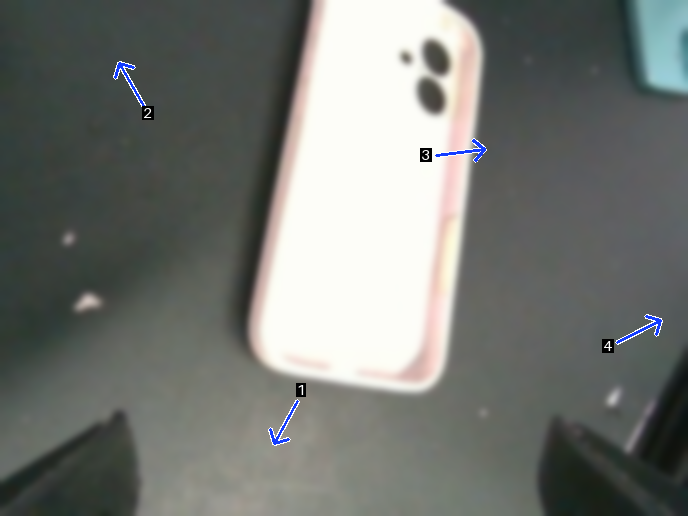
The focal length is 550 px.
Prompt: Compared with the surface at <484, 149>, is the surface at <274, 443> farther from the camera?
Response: no

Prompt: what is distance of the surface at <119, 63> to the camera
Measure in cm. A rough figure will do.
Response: 16cm

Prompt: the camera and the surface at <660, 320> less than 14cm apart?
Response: no

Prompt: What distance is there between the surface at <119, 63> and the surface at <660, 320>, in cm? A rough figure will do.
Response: 31cm

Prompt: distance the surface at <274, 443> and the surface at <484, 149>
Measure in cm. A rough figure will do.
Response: 15cm

